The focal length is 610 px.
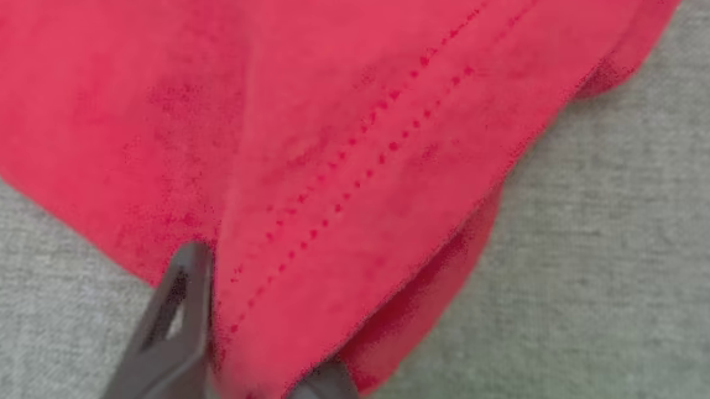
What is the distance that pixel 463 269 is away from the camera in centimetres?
9.4

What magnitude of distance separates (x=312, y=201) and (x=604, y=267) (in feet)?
0.139

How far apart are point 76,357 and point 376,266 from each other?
2.21 inches

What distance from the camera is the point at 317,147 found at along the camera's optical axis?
0.091 metres

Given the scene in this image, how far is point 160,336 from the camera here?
0.076m

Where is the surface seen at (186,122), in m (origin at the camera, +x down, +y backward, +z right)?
(-0.013, -0.101, -0.029)

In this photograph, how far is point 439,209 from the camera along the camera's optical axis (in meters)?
0.089

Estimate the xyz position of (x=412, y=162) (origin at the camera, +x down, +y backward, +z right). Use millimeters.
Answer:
(-5, -89, 8)

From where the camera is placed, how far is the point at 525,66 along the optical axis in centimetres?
9.3

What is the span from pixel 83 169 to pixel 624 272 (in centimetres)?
8.7

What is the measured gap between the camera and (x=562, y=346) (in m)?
0.093

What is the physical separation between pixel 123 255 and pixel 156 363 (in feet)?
0.111

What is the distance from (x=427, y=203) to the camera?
3.49 inches

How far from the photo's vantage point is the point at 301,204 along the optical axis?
89mm

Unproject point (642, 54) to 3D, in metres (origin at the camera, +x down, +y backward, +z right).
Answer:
(-0.022, -0.099, 0.042)

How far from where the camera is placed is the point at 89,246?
10.4cm

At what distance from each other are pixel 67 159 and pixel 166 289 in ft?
0.125
